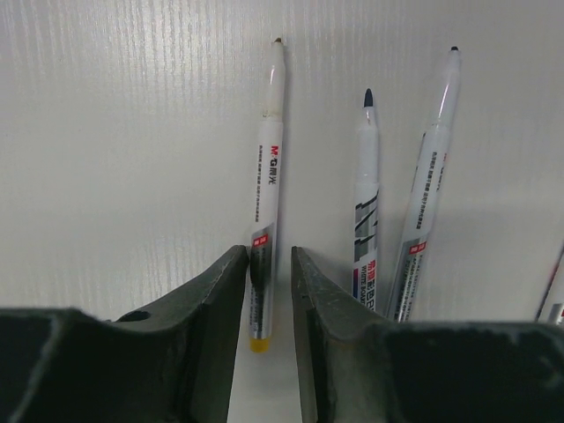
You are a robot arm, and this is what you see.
Is it the case that point (222, 339) lies farther from the camera than point (225, 247)? Answer: no
Tell me how far into the scene point (197, 278) sits, measured from the camera. Give it in millimetres. A rough figure will do. Say it as you would aloud. Answer: one hundred five millimetres
Does the camera see point (180, 319) from a shorter distance than point (34, 180)? Answer: yes
Estimate how far from the lens point (147, 165) is. Give it in millimetres. A rough figure will do. Say it as you would aloud. Answer: one hundred forty-six millimetres
Give me the range from the camera to point (281, 149). Give it in millimetres. A rough figure will do. Say it as you would aloud. Answer: one hundred forty-one millimetres
How much is the distance from point (147, 165) to point (197, 278) (millimetres)? A rough figure will do. Say it as you would aloud. Answer: sixty-five millimetres
Using depth, how far is point (281, 149) from point (180, 319) (millimetres)? A rough figure will do. Say it as you would aloud. Answer: eighty-six millimetres
distance point (225, 247) and point (222, 339)
Give it in millimetres. A rough figure will do. Say it as you would aloud. Answer: fifty-eight millimetres
